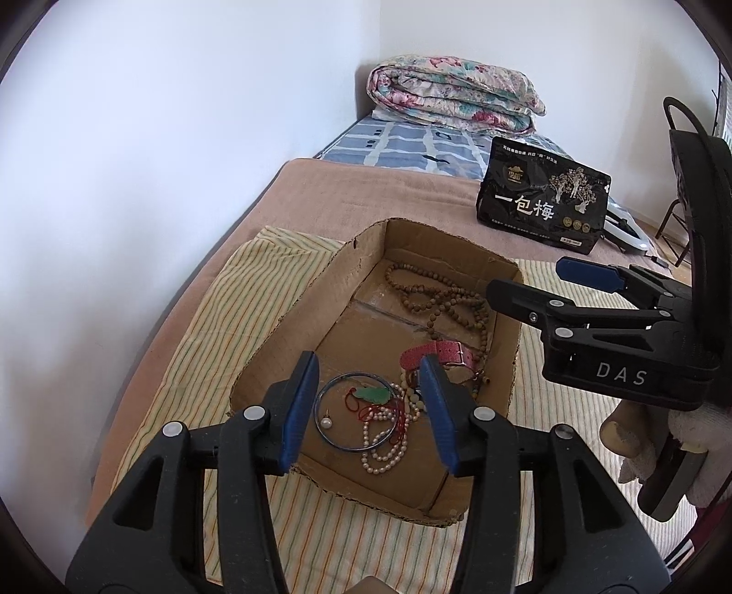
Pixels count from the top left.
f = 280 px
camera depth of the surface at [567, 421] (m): 0.20
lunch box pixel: Lunch box not visible.
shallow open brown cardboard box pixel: [293, 315]
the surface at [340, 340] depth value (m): 0.27
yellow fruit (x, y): No yellow fruit in this image.
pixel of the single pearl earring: [325, 422]
